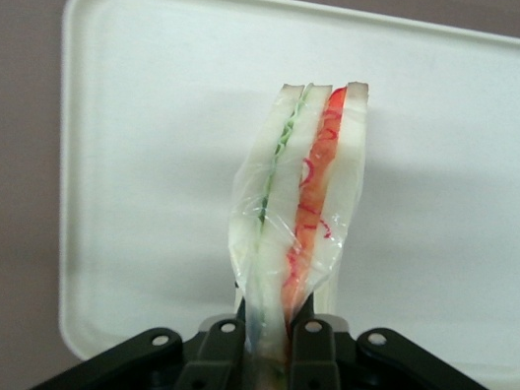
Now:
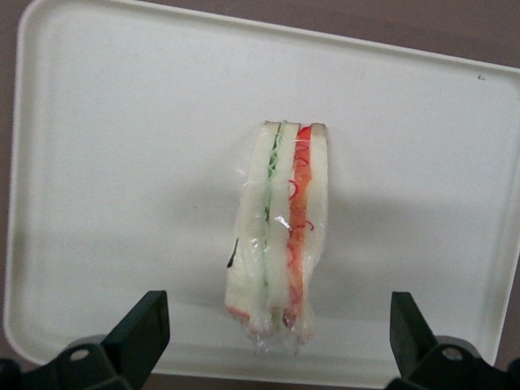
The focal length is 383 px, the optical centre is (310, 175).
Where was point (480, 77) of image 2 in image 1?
out of view
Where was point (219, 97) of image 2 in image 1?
[276, 88]
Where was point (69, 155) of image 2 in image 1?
[118, 151]
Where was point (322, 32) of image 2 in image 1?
[389, 15]
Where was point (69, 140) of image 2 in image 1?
[118, 136]
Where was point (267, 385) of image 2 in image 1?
hidden
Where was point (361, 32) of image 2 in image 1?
[432, 14]
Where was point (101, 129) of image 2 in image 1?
[152, 124]
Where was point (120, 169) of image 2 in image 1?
[172, 167]
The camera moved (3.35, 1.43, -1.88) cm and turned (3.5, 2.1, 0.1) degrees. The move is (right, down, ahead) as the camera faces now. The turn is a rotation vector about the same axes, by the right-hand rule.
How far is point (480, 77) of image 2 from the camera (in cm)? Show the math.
Same point in image 1: out of view, so can't triangulate
Estimated depth: about 29.1 cm
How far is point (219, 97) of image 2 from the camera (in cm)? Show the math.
Same point in image 1: (276, 88)
Lens distortion: small
Corrected for the turn = (276, 88) rotated by (-3.5, -2.1, -0.1) degrees = (262, 112)
Parallax in x = 262 - 219 = 43 px
Pixels from centre = 262 - 310 = -48 px
Depth = (focal length * move right - pixels from centre * move ahead) / parallax = (383 * 3.35 - (-48) * (-1.88)) / 43 = (1283.05 - 90.24) / 43 = 1192.81 / 43 = 27.7 cm
